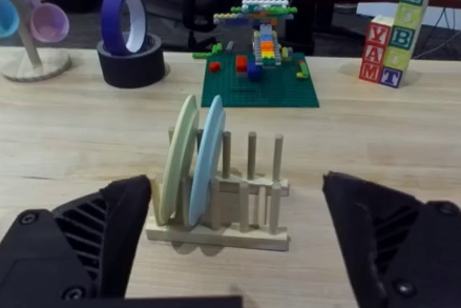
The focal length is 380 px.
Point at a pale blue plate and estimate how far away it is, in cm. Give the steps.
Position in the image: (206, 161)
Opposite edges: (195, 226), (219, 96)
Apparent span = sqrt((219 - 195)^2 + (226 - 96)^2) = 132 px
True span ≈ 10.7 cm
Depth = focal length * true span / apparent span = 380 * 10.7 / 132 = 30.8 cm
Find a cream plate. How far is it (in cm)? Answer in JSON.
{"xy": [179, 159], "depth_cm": 29.1}
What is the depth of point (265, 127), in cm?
48.5
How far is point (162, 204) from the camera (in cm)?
30.1
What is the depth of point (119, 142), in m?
0.459
